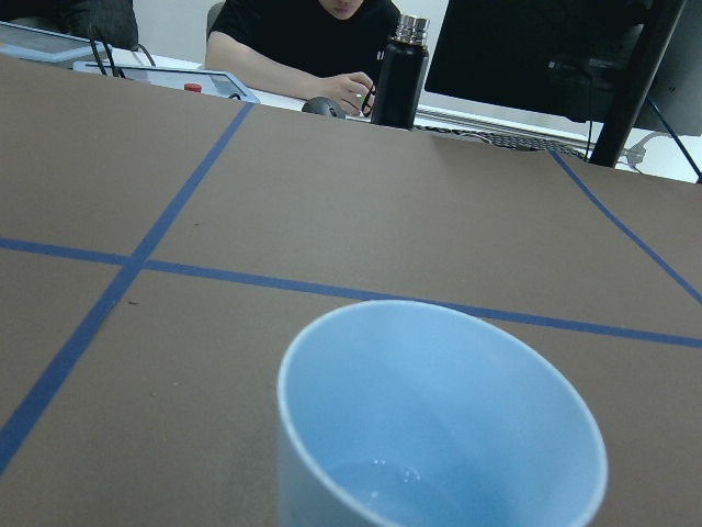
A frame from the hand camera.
The depth at the spot at (657, 426) is 25.6 cm.
Measured from the camera, the spot at (224, 270) is 30.5 cm away.
In camera coordinates, the spot at (225, 36) has a depth of 111.0 cm.
The depth at the spot at (132, 114) is 51.7 cm.
Given the spot at (618, 355) and the spot at (36, 86), the farther one from the lens is the spot at (36, 86).
Along the camera's viewing axis, the spot at (474, 332) is 18.3 cm out.
The segment joining the spot at (225, 36) and the spot at (36, 86) has a length of 64.6 cm.
